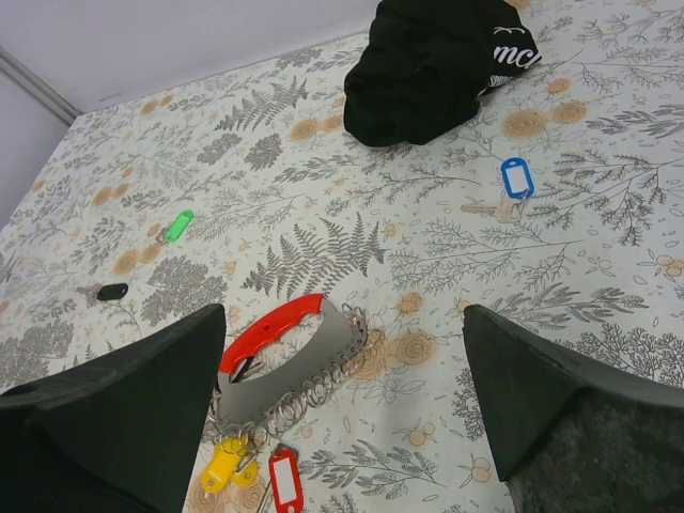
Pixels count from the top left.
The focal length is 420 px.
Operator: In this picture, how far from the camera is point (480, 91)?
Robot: Roughly 40.4 centimetres
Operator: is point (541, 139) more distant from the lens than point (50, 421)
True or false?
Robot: True
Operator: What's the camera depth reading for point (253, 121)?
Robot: Roughly 58.7 centimetres
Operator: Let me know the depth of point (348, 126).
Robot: Roughly 45.6 centimetres
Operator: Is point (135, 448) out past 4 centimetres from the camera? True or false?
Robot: True
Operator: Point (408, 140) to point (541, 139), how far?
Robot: Roughly 12.6 centimetres
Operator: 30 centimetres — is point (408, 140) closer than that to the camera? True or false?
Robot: False
